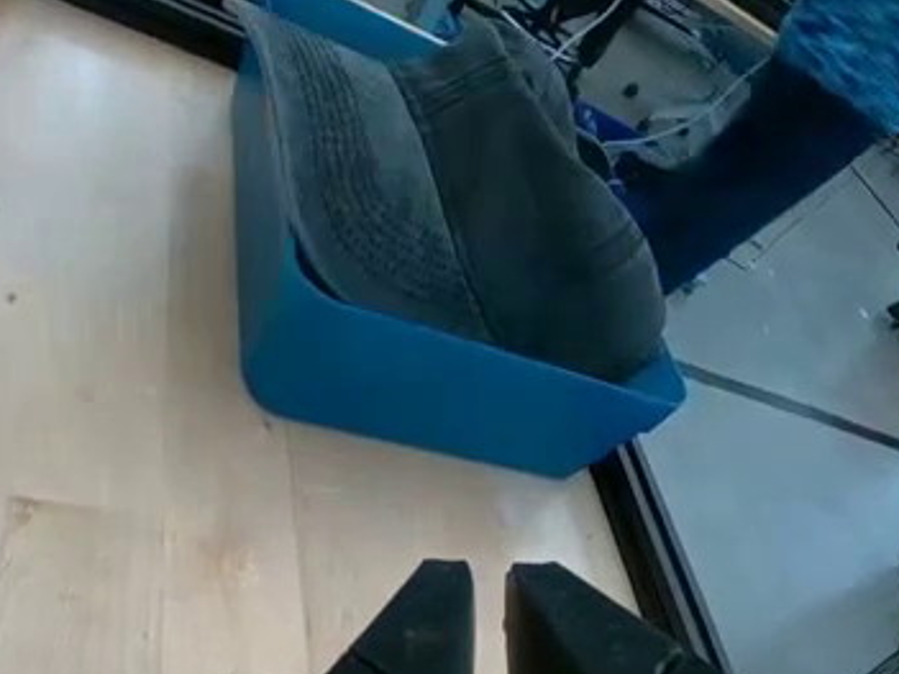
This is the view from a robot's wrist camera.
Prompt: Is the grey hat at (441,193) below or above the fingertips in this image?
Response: above

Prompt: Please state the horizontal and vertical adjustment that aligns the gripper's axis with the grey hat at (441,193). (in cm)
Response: 0.4 to the right, 2.8 up

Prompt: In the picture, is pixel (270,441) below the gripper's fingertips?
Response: no

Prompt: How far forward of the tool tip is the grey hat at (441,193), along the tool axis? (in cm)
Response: 29.8

